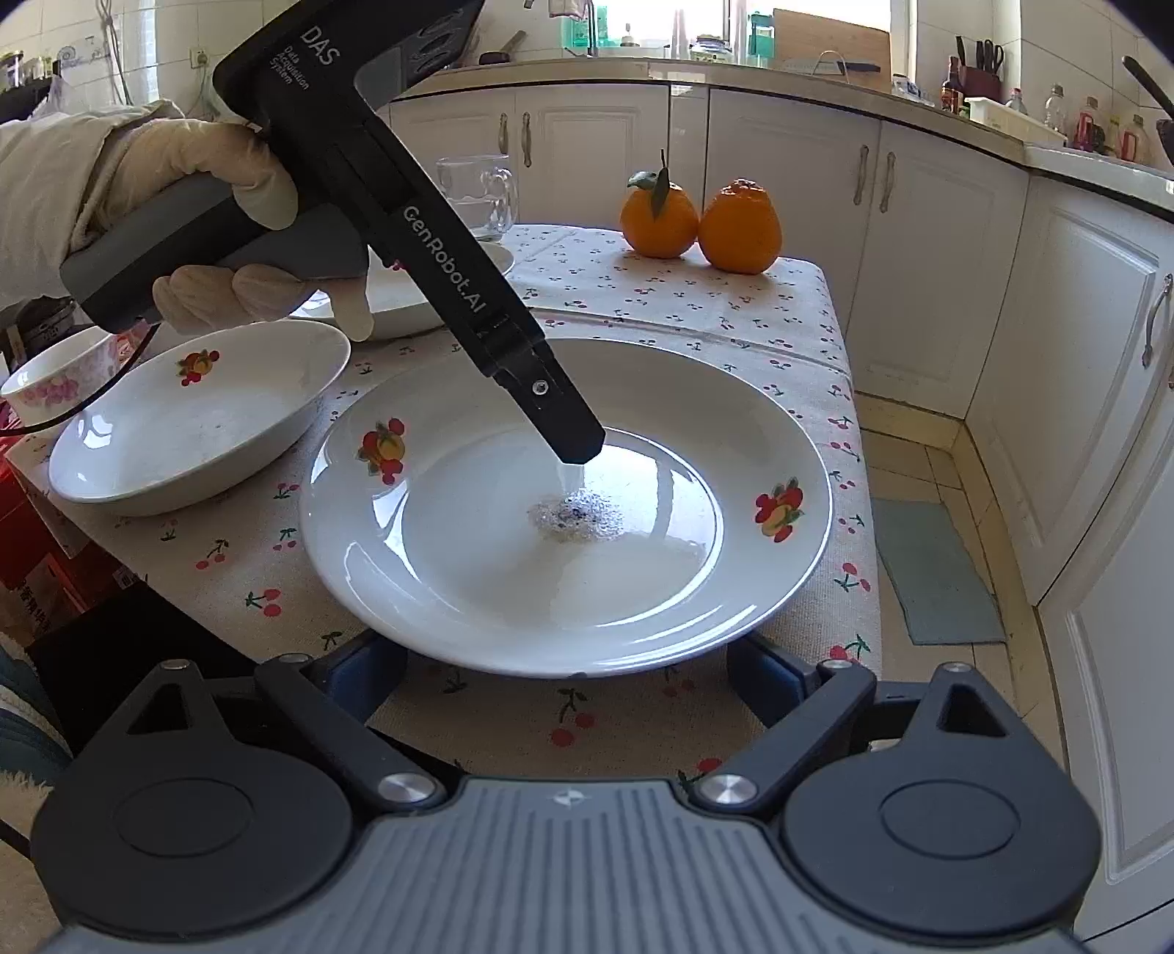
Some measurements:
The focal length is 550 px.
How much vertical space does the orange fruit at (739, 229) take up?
8.3 centimeters.

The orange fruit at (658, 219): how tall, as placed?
8.1 centimeters.

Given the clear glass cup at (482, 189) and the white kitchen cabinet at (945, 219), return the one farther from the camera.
The white kitchen cabinet.

